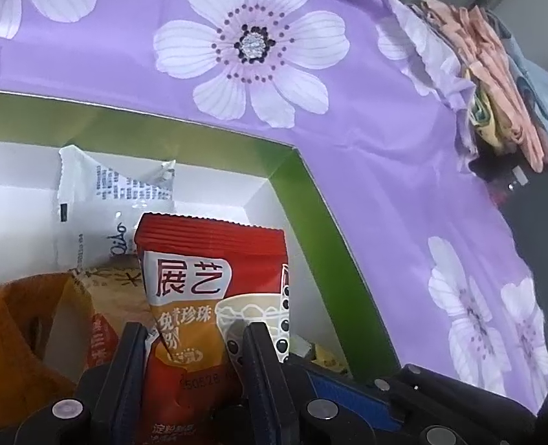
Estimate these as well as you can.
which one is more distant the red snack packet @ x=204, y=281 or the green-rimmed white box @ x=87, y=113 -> The green-rimmed white box is further away.
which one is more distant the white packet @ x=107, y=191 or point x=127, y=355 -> The white packet @ x=107, y=191 is further away.
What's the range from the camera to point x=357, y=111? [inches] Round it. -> Its depth is about 20 inches.
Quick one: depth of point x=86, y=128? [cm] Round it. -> Roughly 19 centimeters.
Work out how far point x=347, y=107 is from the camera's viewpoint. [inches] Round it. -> Close to 20 inches.
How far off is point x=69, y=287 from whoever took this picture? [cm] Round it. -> It's about 16 centimeters away.
